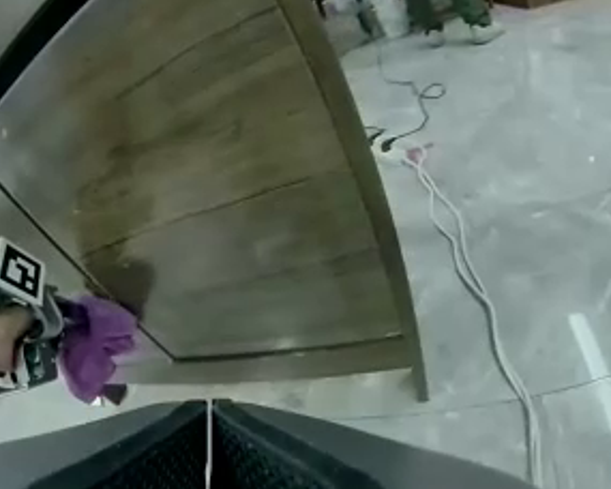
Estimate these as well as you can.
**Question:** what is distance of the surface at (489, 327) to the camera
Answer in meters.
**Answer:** 0.578 meters

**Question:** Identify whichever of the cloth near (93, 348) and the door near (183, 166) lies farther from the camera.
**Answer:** the cloth

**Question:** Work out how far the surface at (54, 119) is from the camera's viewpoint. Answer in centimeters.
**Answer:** 22.2 centimeters

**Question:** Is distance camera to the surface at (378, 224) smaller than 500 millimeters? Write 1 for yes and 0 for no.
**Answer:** 1

